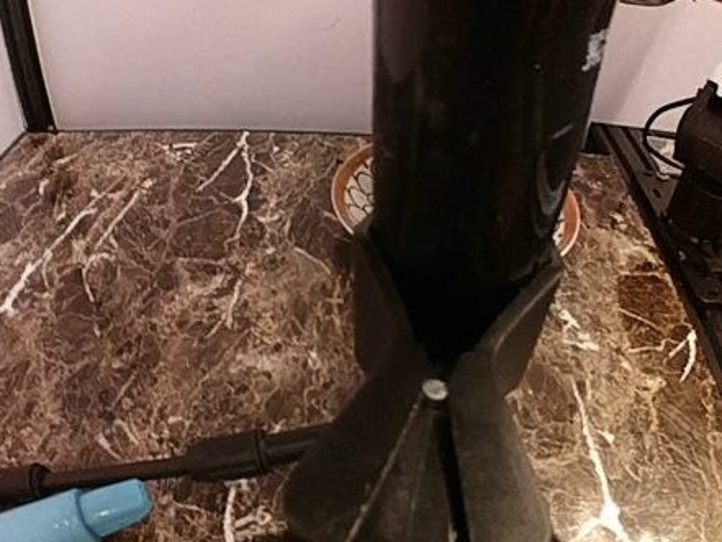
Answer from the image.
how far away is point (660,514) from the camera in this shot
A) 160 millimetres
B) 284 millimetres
B
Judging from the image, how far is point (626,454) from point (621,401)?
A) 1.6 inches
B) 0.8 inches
A
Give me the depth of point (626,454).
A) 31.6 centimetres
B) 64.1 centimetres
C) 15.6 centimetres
A
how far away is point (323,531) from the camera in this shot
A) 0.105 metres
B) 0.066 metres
B
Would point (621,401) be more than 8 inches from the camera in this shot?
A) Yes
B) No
A
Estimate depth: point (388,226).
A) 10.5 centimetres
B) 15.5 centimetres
A
